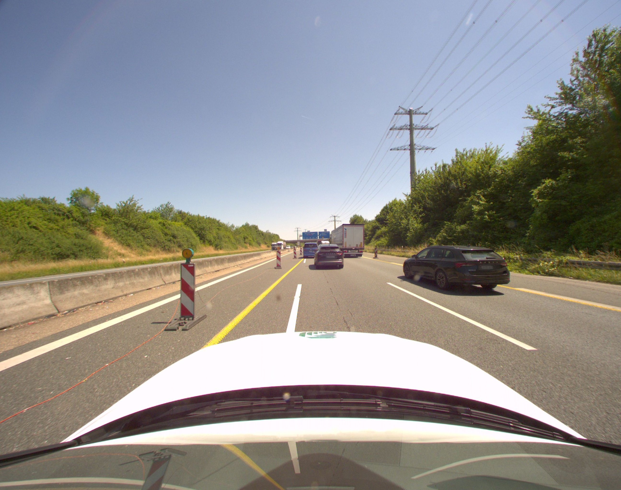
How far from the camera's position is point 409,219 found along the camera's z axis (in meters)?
38.0

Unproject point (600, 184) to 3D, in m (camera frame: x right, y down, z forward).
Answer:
(16.36, -3.34, 13.31)

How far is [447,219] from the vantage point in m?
28.9

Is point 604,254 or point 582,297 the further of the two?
point 604,254

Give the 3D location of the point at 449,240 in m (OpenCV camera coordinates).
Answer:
(14.15, -0.35, 24.49)

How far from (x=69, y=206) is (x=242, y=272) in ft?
114

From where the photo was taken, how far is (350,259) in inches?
950

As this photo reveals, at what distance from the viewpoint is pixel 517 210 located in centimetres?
1839

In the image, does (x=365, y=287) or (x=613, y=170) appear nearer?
(x=365, y=287)

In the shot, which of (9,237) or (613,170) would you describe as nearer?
(613,170)

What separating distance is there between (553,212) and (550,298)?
11102 mm

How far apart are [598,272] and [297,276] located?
12.3m

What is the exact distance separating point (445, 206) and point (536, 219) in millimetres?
15290

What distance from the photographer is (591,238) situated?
11901mm

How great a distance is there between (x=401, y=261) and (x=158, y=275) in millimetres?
17813

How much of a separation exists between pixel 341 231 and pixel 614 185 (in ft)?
68.6

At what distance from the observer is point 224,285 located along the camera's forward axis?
931 centimetres

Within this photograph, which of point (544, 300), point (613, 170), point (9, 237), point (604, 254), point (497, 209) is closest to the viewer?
point (544, 300)

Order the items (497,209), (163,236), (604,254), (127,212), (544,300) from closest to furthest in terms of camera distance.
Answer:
1. (544,300)
2. (604,254)
3. (497,209)
4. (127,212)
5. (163,236)

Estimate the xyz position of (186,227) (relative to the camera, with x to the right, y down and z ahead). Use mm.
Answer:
(-33325, -4133, 60162)

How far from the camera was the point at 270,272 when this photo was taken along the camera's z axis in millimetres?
13442

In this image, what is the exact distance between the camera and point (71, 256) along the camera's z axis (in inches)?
1007

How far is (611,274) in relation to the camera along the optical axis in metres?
8.69
